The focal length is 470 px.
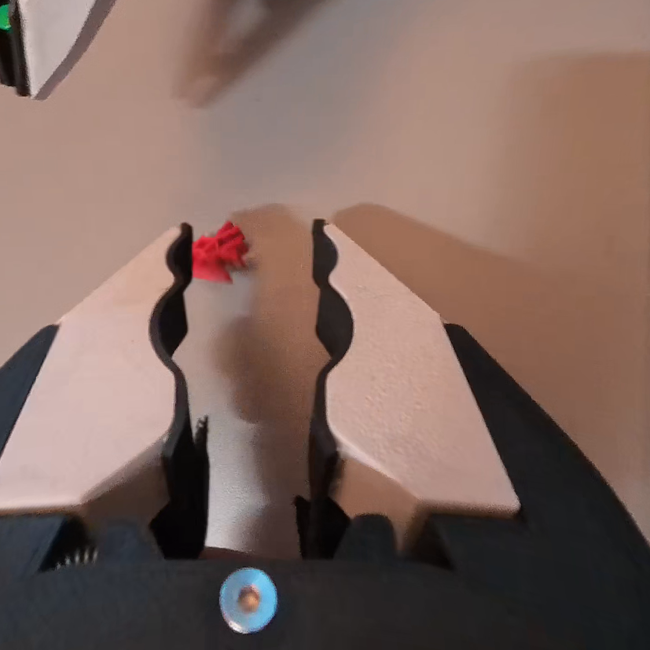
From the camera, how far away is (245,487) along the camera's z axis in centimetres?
15.8

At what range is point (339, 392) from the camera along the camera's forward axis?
0.081 m

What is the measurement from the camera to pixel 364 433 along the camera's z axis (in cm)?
7.5

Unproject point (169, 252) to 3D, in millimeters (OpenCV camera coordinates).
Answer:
(-39, -19, 110)

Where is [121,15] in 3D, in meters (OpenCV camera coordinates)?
(-0.091, -0.139, 0.184)

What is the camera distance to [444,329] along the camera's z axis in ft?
0.320

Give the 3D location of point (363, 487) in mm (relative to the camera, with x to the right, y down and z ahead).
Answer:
(5, 23, 72)

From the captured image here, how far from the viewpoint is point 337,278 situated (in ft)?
0.351

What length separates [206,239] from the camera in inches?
6.44

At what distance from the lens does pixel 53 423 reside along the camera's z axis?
0.226 feet

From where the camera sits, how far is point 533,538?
66mm

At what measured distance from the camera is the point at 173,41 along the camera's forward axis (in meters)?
0.180

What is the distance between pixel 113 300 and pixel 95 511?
0.151 feet

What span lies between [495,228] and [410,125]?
0.156 ft

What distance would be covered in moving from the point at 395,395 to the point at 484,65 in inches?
5.63
